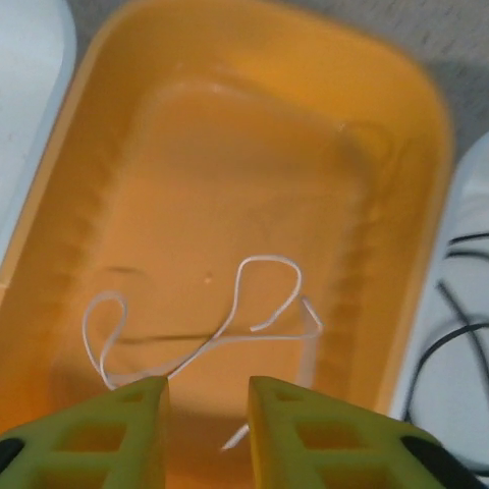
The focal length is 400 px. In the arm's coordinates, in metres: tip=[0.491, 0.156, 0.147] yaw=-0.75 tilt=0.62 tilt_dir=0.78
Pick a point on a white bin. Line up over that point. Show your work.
White bin: at (487, 194)
Going straight down, the gripper lands at: (201, 348)
Gap right in the picture ≈ 0.162 m
Gap up in the picture ≈ 0.083 m
Picture right, in the arm's axes = (cos(yaw), sin(yaw)) = (cos(-0.75), sin(-0.75)) = (0.732, -0.682)
Picture up, in the arm's axes = (-sin(yaw), cos(yaw)) = (0.682, 0.732)
Move = gap right * picture right + gap up * picture up = 0.162 * (0.732, -0.682) + 0.083 * (0.682, 0.732) = (0.175, -0.050) m
New position = tip + move = (0.491, 0.156) + (0.175, -0.050) = (0.666, 0.106) m
Distance to move = sqrt(0.175^2 + (-0.050)^2) = 0.182 m
Lined up already (within 0.02 m)? 0.182 >= 0.02, so no
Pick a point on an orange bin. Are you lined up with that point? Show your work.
Orange bin: at (385, 153)
Going straight down, the gripper lands at: (201, 348)
Gap right in the picture ≈ 0.097 m
Gap up in the picture ≈ 0.100 m
Picture right, in the arm's axes = (cos(yaw), sin(yaw)) = (cos(-0.75), sin(-0.75)) = (0.732, -0.682)
Picture up, in the arm's axes = (-sin(yaw), cos(yaw)) = (0.682, 0.732)
Move = gap right * picture right + gap up * picture up = 0.097 * (0.732, -0.682) + 0.100 * (0.682, 0.732) = (0.139, 0.007) m
New position = tip + move = (0.491, 0.156) + (0.139, 0.007) = (0.630, 0.163) m
Distance to move = sqrt(0.139^2 + 0.007^2) = 0.139 m
Lined up (within 0.02 m)? 0.139 >= 0.02, so no
